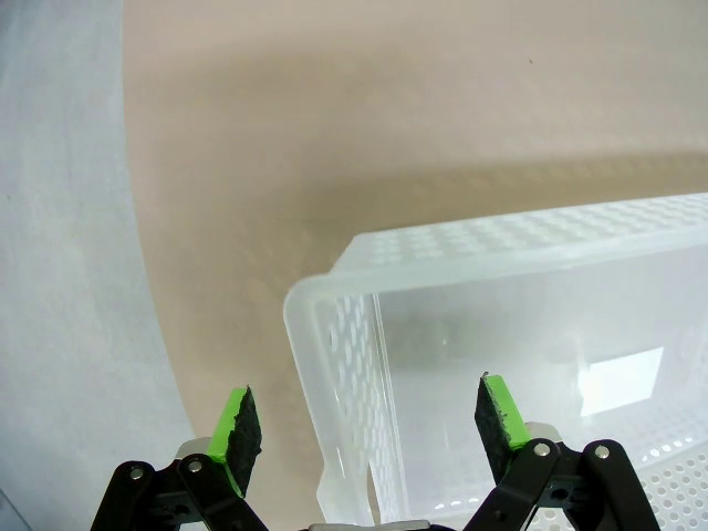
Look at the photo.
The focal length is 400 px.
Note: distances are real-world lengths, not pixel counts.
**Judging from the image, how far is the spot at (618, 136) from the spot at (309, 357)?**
6.0 inches

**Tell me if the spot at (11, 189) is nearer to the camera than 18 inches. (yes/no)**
No

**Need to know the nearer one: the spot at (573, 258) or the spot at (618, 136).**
The spot at (573, 258)

